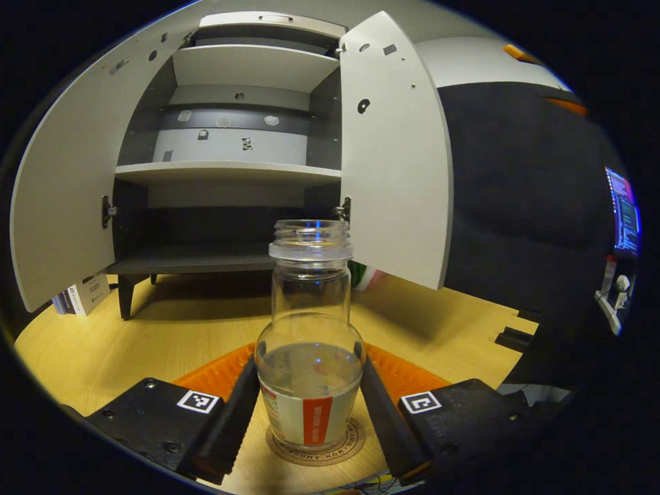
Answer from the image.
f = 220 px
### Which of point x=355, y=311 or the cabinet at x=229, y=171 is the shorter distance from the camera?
The cabinet at x=229, y=171

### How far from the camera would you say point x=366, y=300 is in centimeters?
~50.5 centimetres

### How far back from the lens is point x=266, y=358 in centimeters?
~9.4 centimetres

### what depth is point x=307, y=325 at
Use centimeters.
~9.4 centimetres

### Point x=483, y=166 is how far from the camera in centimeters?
~85.4 centimetres

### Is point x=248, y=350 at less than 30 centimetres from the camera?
Yes

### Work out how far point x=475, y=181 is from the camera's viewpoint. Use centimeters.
~85.3 centimetres

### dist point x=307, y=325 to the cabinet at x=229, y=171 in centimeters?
~37.0 centimetres

